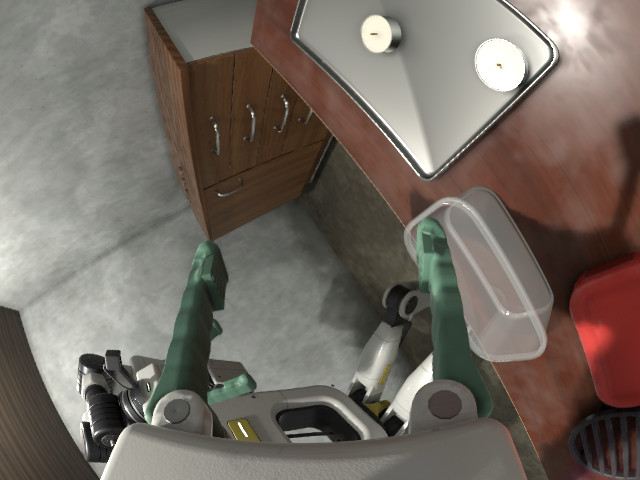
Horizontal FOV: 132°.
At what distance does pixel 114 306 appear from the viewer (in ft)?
5.130

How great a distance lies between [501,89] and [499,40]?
0.036 meters

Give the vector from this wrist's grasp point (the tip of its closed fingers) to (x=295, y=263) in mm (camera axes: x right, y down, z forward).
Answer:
(-182, 169, 1893)

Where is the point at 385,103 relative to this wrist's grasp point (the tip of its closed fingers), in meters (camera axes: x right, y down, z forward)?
(0.068, -0.145, 0.078)

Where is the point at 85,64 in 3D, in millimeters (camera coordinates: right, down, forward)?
(-847, -634, 605)

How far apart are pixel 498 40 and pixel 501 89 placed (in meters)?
0.036

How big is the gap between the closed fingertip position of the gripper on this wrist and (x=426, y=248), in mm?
69

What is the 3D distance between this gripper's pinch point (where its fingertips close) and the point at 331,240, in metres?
1.963

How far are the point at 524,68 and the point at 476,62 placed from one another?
3.7 cm

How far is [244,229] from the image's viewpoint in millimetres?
2052

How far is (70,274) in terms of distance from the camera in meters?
1.511

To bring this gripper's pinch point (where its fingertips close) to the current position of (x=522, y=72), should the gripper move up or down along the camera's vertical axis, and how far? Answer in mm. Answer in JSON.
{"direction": "up", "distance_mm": 117}

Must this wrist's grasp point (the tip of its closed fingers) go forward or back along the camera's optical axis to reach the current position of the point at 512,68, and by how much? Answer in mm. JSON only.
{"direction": "back", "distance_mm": 46}

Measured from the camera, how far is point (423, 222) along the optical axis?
0.157 m

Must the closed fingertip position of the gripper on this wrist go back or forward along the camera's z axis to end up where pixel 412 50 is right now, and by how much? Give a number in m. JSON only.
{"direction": "forward", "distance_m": 0.020}

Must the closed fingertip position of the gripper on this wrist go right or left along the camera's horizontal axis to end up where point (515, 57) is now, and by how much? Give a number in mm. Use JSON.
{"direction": "right", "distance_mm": 130}

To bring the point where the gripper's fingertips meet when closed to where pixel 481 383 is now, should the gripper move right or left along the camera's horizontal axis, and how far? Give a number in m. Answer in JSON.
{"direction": "right", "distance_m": 0.048}

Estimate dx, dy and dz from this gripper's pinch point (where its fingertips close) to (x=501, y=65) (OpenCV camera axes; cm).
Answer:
(12.6, -12.6, -4.1)

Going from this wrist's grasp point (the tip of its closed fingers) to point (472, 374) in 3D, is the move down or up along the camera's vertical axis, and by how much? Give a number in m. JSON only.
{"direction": "down", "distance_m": 0.033}

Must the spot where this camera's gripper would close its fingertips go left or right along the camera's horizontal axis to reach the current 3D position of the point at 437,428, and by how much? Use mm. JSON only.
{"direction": "right", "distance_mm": 28}
